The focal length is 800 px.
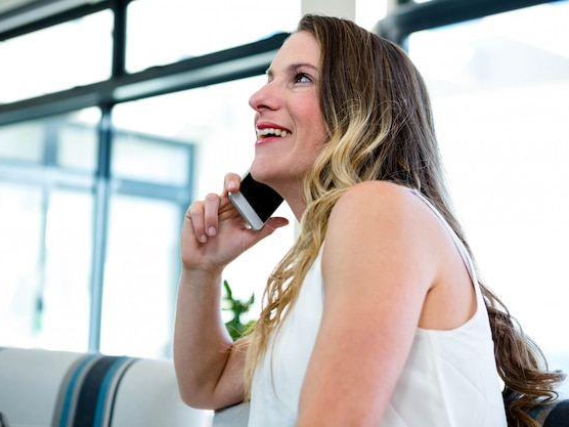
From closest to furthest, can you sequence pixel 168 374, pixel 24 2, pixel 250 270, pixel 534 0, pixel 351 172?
pixel 351 172, pixel 168 374, pixel 534 0, pixel 250 270, pixel 24 2

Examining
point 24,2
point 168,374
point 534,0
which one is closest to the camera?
point 168,374

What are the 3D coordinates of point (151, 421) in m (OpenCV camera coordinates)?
(-0.27, 0.42, 1.60)

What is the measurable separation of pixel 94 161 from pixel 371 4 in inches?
86.3

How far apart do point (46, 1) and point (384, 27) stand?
6.95 ft

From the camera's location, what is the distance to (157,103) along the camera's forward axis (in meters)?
4.12

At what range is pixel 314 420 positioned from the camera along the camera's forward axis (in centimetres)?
86

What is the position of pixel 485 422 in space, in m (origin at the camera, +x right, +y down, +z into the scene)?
(0.27, 0.28, 1.05)

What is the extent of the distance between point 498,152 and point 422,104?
142 cm

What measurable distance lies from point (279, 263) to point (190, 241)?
323 millimetres

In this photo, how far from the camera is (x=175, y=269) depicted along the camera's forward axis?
4255 mm

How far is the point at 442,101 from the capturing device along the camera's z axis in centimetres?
286

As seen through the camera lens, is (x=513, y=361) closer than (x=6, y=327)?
Yes

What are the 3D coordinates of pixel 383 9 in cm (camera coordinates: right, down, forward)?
(35, -71, 278)

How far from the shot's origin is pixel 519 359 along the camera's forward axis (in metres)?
1.21

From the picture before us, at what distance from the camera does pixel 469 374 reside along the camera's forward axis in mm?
1033

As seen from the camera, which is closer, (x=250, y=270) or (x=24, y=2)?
(x=250, y=270)

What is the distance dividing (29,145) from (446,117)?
111 inches

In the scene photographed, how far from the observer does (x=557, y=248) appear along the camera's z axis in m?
2.53

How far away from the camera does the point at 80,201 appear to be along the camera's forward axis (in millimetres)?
4411

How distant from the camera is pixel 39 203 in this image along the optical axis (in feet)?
15.2

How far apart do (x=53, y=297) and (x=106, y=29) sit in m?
1.54

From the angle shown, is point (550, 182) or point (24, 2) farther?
point (24, 2)
